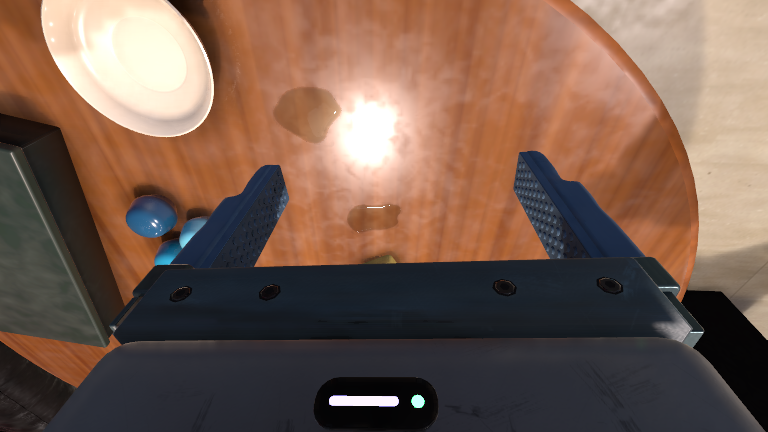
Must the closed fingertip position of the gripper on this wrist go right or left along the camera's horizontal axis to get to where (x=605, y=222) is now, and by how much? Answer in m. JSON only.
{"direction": "right", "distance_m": 0.062}

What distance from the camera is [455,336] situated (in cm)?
6.3

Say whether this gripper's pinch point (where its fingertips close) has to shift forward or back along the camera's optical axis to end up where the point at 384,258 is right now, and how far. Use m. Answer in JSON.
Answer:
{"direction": "forward", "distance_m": 0.416}

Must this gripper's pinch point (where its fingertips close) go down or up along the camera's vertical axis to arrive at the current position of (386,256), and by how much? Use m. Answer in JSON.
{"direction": "down", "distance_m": 0.089}

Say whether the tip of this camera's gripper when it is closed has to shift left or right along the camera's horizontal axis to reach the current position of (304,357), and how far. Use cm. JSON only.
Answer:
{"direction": "left", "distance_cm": 2.0}

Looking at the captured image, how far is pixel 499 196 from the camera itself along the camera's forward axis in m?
0.501

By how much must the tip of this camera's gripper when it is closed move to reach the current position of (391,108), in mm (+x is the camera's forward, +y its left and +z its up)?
(261, -3, 116)

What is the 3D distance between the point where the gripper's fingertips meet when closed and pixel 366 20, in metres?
0.280

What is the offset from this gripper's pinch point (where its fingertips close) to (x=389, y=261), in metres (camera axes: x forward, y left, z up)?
(0.407, -0.003, -0.096)

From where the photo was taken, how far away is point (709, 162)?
1001 mm

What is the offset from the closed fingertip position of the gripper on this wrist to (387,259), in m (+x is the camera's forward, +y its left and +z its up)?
(0.411, 0.000, -0.093)

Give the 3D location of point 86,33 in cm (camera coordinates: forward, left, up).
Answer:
(36.9, 32.7, 20.0)

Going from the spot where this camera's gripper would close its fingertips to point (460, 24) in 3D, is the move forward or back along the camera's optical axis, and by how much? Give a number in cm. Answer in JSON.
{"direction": "forward", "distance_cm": 20.1}

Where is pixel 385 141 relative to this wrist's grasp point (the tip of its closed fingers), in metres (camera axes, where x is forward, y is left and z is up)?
(0.289, 0.004, 0.081)

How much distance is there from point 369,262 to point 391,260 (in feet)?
0.137

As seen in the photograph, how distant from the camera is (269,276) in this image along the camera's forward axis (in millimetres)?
78

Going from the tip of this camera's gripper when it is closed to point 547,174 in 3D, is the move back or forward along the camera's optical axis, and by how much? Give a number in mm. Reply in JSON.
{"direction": "back", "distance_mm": 30}

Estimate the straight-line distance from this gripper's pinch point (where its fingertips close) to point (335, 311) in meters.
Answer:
0.103
